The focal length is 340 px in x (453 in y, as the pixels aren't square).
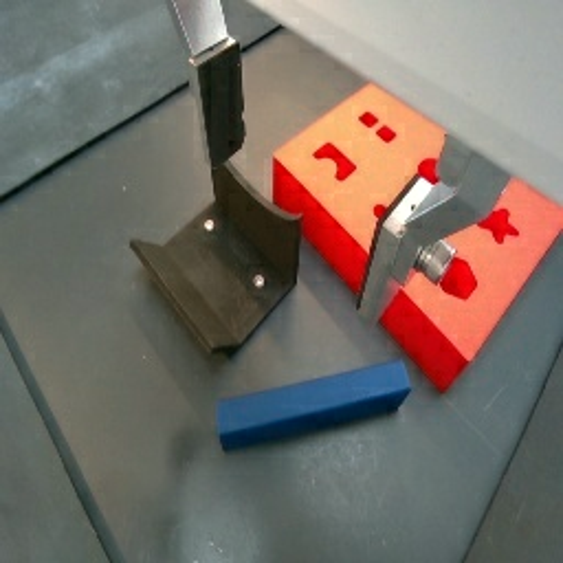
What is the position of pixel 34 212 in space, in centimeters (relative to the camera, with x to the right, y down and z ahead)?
(-27.0, -5.8, 38.1)

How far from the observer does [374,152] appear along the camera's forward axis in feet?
1.17

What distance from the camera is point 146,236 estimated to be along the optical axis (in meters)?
0.37

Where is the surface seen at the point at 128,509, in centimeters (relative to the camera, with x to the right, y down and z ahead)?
(-11.0, 12.8, 25.5)

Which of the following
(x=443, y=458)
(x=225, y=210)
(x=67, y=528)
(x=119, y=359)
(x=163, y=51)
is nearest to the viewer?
(x=67, y=528)

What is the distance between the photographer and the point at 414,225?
10.5 cm

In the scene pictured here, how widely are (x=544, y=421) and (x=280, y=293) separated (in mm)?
232

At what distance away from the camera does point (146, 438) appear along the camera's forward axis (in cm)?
27.8

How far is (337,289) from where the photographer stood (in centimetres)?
34.3

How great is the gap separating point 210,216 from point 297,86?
222 millimetres

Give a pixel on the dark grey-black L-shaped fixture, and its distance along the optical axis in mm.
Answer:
(221,269), 342 mm

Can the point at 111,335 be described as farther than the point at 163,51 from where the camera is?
No

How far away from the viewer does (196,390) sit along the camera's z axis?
0.970 feet

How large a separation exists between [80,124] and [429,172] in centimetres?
41.2

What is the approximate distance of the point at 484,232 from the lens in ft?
1.02

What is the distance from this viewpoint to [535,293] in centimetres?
34.4

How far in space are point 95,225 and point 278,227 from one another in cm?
21.0

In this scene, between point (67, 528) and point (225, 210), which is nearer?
point (67, 528)
